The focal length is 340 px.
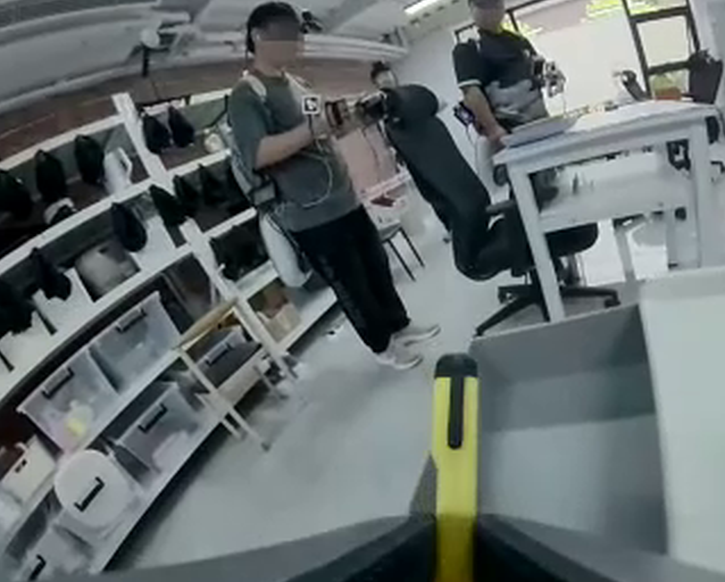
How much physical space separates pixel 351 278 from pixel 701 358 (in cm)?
146.8

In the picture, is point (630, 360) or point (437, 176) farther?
point (437, 176)

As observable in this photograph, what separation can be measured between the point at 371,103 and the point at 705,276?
1279mm

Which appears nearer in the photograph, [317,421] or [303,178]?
[303,178]

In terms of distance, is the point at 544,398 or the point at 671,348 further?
the point at 544,398

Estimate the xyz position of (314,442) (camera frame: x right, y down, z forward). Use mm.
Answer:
(-237, 666, 1460)

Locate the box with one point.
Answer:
(573,449)

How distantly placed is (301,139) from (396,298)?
35.45 inches

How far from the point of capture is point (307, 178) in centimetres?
137.1

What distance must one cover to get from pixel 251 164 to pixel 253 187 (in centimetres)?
14.7

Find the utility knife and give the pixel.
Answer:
(453, 483)

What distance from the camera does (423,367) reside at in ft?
5.093

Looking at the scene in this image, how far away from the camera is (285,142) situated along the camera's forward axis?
4.042 ft

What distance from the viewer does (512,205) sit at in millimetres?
991

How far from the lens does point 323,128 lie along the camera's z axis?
1.212m

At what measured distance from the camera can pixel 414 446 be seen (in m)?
1.128

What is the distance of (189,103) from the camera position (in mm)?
2102

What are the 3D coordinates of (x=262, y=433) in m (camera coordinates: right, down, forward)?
(-0.563, 0.738, 1.755)

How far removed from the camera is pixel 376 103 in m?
1.212
